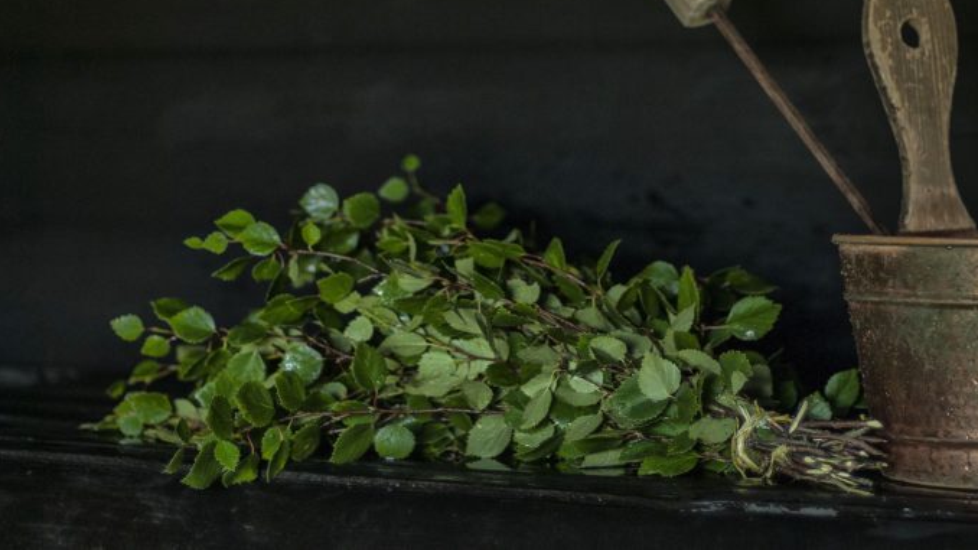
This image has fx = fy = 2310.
Input: please estimate depth for the long metal rod
(in feet) Digits only.
Output: 5.3
Input: please estimate depth for the wooden ladle
(in feet) Digits only.
Output: 5.2
Input: please estimate depth for the spot at (333, 97)
(in feet) Digits only.
Output: 6.6
Input: please estimate depth for the spot at (514, 334)
(in feet) Digits only.
Output: 5.4
Input: please estimate depth for the spot at (564, 168)
(in feet) Digits only.
Output: 6.3
Input: please estimate depth for the spot at (338, 64)
(in feet) Digits only.
Output: 6.6
